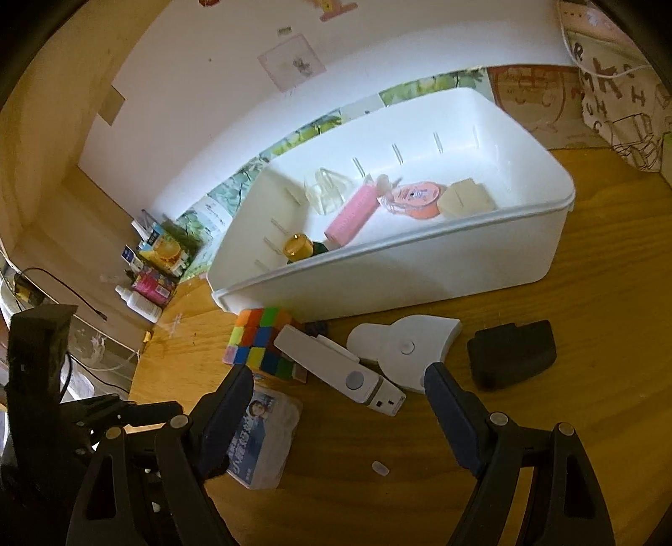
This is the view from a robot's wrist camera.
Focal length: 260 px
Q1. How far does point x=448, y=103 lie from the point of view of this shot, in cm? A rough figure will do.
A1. About 23 centimetres.

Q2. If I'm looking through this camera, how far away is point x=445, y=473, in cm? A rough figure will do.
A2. About 13 centimetres.

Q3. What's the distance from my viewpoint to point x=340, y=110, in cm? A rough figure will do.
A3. About 30 centimetres.

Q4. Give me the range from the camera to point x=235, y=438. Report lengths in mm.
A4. About 184 millimetres.

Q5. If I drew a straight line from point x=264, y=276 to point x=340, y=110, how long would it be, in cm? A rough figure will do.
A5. About 28 centimetres.

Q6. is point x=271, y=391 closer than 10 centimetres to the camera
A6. No.

